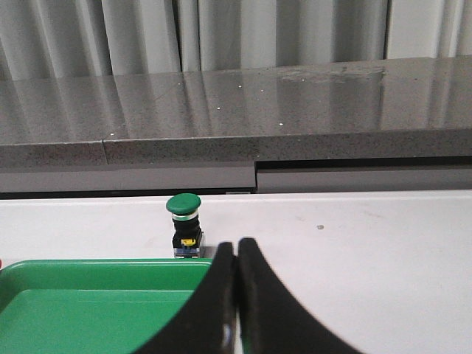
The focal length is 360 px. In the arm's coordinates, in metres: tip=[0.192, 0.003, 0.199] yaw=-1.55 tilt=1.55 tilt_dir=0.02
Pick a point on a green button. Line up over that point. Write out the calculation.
Green button: pixel (184, 203)
Where the gripper would land: below the picture
Error right in the picture: about -0.066 m
Error up in the picture: about 0.258 m
Picture right, in the arm's axes = (cos(yaw), sin(yaw)) = (cos(-1.55), sin(-1.55)) = (0.021, -1.000)
Picture up, in the arm's axes = (-sin(yaw), cos(yaw)) = (1.000, 0.021)
Move = error right * picture right + error up * picture up = -0.066 * (0.021, -1.000) + 0.258 * (1.000, 0.021) = (0.257, 0.071) m
Target = tip + move = (0.192, 0.003) + (0.257, 0.071) = (0.449, 0.074) m
Length of the move = sqrt(0.257^2 + 0.071^2) = 0.267 m
Lined up before moving (within 0.02 m)? 0.267 >= 0.02, so no
